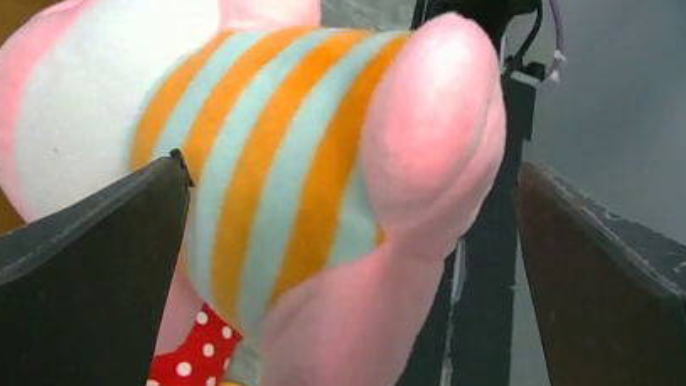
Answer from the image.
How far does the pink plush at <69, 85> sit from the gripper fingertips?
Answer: About 7.6 centimetres from the pink plush at <69, 85>.
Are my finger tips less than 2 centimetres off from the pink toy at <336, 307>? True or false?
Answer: False
